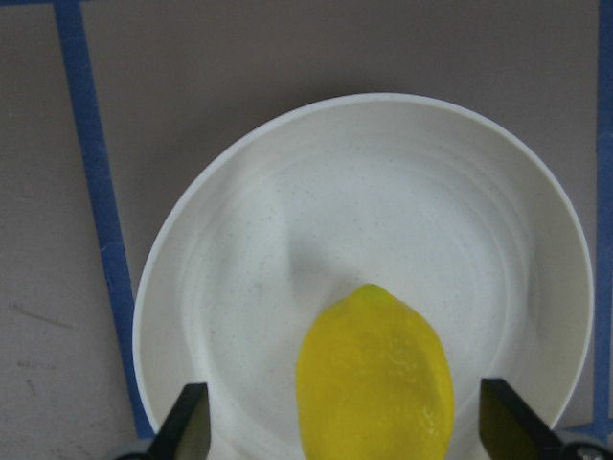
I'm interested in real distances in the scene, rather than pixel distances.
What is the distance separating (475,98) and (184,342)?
0.168 m

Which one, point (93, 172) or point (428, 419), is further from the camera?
point (93, 172)

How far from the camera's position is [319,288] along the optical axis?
20.3 centimetres

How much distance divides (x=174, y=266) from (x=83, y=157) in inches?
2.30

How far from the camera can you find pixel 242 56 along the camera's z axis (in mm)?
183

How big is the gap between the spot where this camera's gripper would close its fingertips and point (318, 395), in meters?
0.008

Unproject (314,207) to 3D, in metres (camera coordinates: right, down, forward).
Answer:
(0.003, -0.010, 0.195)

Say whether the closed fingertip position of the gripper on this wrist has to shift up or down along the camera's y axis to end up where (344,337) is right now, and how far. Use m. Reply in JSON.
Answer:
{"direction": "up", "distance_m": 0.019}

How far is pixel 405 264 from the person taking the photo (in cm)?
20.6

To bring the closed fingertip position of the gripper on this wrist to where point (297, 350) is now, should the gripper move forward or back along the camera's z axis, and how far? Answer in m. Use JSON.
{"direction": "forward", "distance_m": 0.046}

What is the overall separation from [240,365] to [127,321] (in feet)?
0.176

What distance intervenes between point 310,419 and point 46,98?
6.32 inches

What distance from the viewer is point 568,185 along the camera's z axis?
21.5 cm

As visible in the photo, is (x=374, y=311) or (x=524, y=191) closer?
(x=374, y=311)

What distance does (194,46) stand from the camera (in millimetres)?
180

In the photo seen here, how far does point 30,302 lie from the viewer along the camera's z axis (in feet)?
0.619

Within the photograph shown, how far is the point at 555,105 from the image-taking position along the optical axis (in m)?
0.207

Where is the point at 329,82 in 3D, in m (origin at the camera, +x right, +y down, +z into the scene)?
(0.009, -0.063, 0.190)

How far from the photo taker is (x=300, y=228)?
196 millimetres

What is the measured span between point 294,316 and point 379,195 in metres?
0.067

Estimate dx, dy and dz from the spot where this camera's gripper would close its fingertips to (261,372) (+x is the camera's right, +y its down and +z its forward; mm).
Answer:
(-33, 8, 45)

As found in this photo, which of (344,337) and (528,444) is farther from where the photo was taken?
(344,337)

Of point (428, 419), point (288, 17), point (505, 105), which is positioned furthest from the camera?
point (505, 105)

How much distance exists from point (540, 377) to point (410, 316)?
0.092 metres

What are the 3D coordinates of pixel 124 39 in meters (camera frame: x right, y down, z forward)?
(-0.073, -0.075, 0.176)

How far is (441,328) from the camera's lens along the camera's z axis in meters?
0.215

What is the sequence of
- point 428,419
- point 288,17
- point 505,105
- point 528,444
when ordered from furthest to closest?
point 505,105, point 288,17, point 428,419, point 528,444
